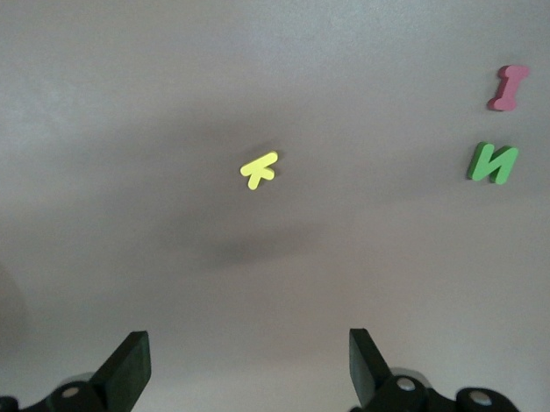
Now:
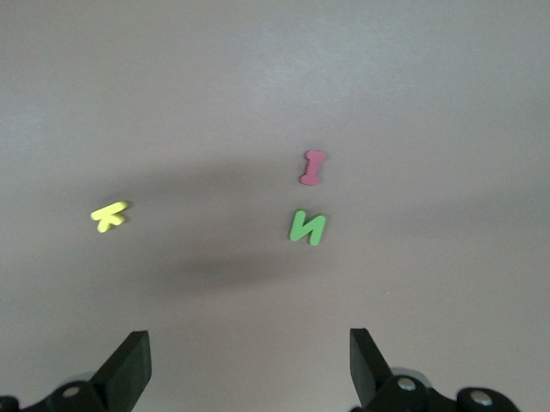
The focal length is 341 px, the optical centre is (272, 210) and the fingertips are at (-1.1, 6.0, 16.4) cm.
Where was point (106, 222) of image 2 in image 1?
[257, 177]
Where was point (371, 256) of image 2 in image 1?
out of view
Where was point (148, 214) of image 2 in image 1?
[301, 164]
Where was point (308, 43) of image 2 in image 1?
out of view
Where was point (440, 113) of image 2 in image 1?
out of view
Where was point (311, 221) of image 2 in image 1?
[500, 155]
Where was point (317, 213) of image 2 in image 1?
[505, 145]
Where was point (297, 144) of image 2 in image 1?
[490, 60]
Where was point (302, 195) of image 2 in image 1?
[489, 124]
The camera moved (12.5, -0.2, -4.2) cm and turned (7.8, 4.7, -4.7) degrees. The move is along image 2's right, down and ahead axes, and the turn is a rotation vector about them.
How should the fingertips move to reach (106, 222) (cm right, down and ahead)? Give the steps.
Match in image 1: (257, 177)
Lens distortion: small
With the camera's turn undone = (257, 177) rotated by (-7.8, -4.7, 4.7) degrees = (230, 221)
Disparity in x = 230 - 106 = 124 px
Pixels from centre = 230 - 272 = -42 px
Depth = (focal length · move right - pixels from centre · move ahead) / disparity = (341 · 12.5 - (-42) · (-4.2)) / 124 = (4262.5 - 176.4) / 124 = 4086.1 / 124 = 33.0 cm
Right of the camera ≈ -16.2 cm
Down from the camera ≈ 1.1 cm
Offset = (right, down, depth) - fingertips = (-16.2, 1.1, 33.0) - (-1.1, 6.0, 16.4) = (-15.1, -4.9, 16.6) cm
Would the fingertips close on that exact spot? no
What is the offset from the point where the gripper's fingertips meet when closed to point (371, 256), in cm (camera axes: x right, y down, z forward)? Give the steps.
Match in image 1: out of view, so can't triangulate
Estimated depth ≈ 34.9 cm
Right of the camera = (x - centre x) · depth / focal length = (371 - 272) · 34.9 / 341 = 10.1 cm
Down from the camera = (y - centre y) · depth / focal length = (256 - 210) · 34.9 / 341 = 4.7 cm
Offset = (right, down, depth) - fingertips = (10.1, 4.7, 34.9) - (-1.1, 6.0, 16.4) = (11.2, -1.3, 18.5) cm
Would the fingertips close on that exact spot? no
